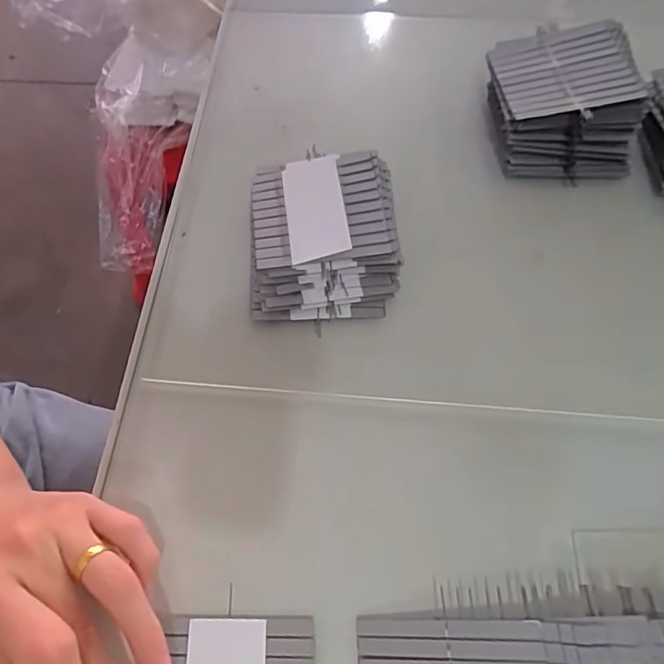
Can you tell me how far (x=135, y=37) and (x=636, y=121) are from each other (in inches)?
28.18

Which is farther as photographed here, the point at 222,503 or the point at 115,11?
the point at 115,11

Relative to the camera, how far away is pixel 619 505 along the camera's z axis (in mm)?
284

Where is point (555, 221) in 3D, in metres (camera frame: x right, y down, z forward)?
(0.147, -0.074, 0.379)

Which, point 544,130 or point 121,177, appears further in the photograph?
point 121,177

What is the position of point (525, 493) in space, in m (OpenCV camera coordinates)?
(0.097, 0.083, 0.284)

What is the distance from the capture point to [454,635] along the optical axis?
0.24 m

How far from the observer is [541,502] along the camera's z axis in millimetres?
283

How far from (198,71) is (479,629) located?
768mm

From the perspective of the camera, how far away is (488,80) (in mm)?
421

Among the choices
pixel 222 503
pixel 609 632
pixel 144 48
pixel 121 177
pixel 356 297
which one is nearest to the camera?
pixel 609 632

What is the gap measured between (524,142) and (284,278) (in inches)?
7.60

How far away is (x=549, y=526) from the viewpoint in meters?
0.28

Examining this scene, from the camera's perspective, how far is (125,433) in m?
0.28

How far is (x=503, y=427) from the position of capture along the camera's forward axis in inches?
11.71

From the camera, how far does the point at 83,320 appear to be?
1219mm

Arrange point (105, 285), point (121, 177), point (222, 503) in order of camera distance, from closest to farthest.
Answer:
point (222, 503)
point (121, 177)
point (105, 285)

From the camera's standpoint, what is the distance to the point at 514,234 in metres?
0.37

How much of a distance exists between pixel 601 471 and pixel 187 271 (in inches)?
10.43

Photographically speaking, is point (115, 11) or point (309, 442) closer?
point (309, 442)

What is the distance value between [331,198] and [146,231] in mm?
496

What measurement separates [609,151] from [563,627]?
29.7cm

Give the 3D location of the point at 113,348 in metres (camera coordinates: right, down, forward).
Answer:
(-0.515, 0.038, 1.199)
